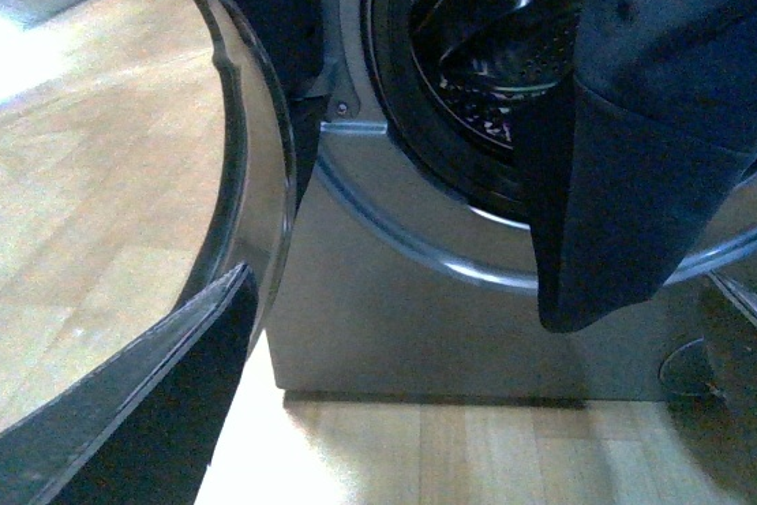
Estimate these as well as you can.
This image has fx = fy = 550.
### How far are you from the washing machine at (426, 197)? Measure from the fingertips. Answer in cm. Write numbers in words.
forty-one centimetres

